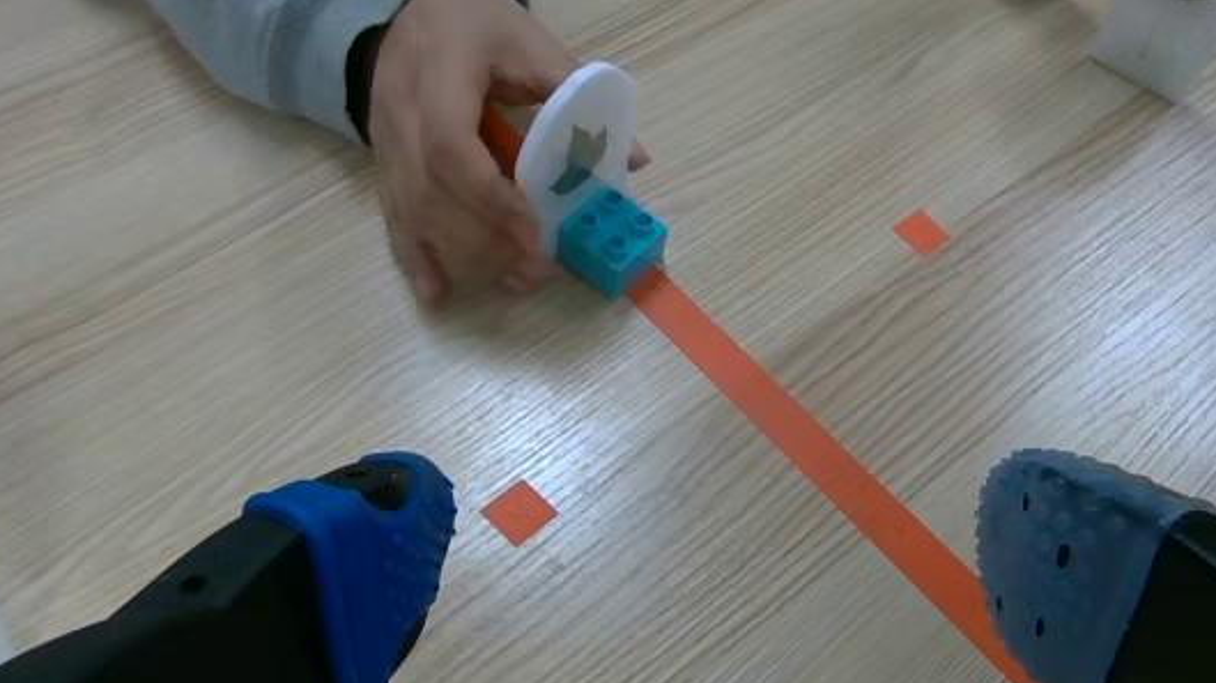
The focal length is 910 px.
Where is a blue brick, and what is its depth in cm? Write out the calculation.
Location: (614, 240)
Edges: (584, 277), (640, 204)
Apparent size = sqrt((640 - 584)**2 + (277 - 204)**2) = 92 px
Physical size ~ 3.7 cm
Distance from the camera = focal length * physical size / apparent size = 910 * 3.7 / 92 = 36.6 cm
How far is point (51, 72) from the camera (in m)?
0.41
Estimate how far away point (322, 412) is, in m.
0.34
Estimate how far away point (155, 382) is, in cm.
33.9
